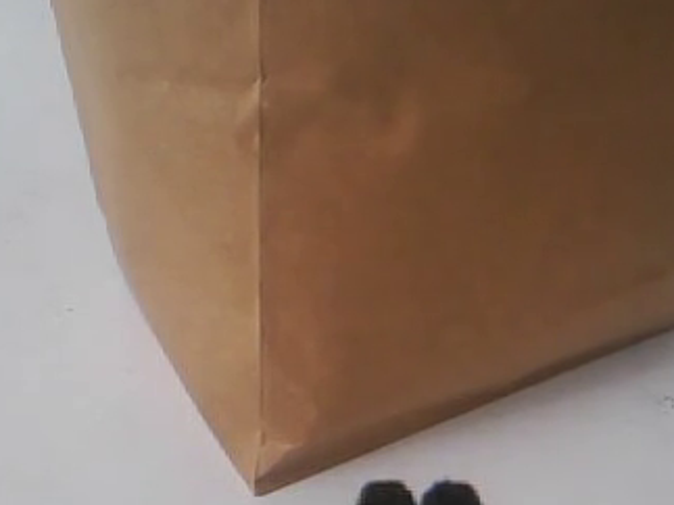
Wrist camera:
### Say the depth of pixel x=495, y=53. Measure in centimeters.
27.2

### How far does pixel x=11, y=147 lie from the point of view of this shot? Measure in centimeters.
53.1

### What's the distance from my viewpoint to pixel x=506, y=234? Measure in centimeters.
31.9

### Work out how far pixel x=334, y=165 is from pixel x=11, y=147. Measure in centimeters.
30.5

